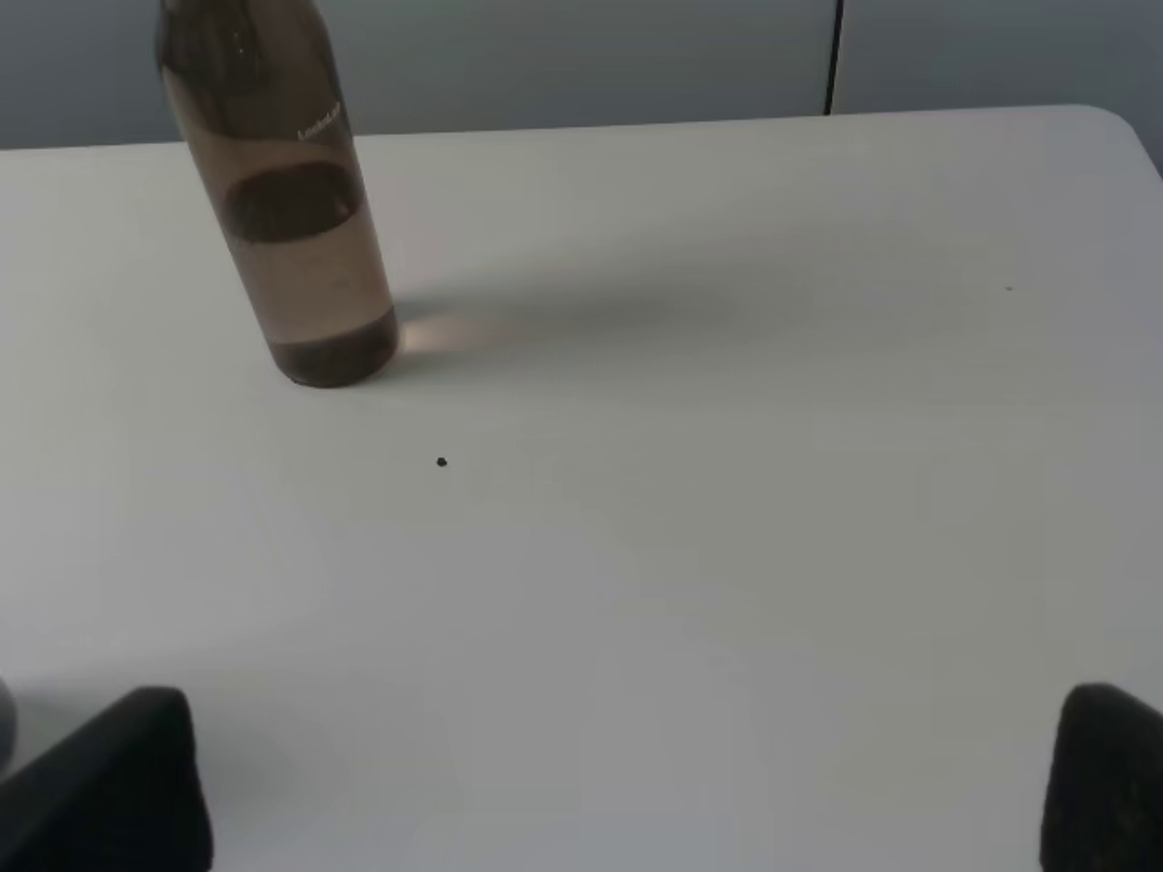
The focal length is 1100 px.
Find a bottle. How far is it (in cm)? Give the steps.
Pixel: (248, 64)
Edge pixels: (212, 202), (358, 167)
Size in the image = √((358 − 212)² + (202 − 167)²) = 150 px
Real size ≈ 6.2 cm
Distance = focal length × real size / size in the image = 1100 × 6.2 / 150 = 45.5 cm
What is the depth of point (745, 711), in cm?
41.1
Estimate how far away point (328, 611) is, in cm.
45.0
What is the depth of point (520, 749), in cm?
40.4
